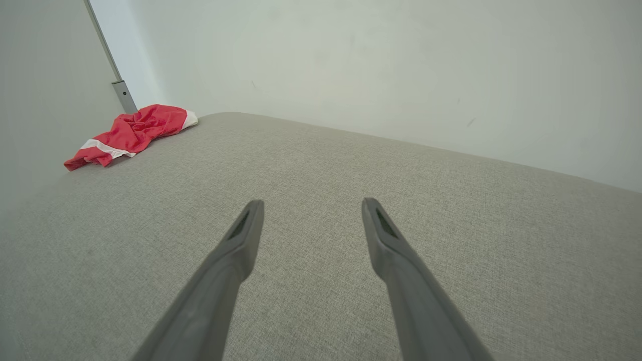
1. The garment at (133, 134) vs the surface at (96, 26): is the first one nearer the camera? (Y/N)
Y
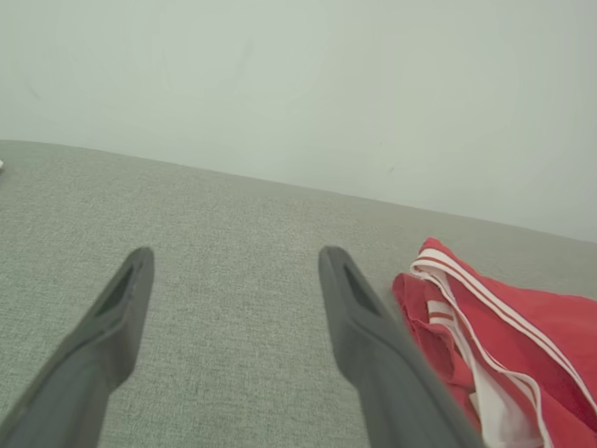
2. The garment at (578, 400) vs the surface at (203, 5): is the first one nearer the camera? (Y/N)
Y
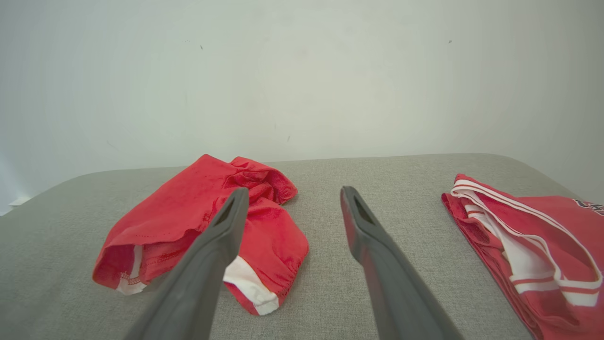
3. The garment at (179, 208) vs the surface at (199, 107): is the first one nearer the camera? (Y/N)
Y
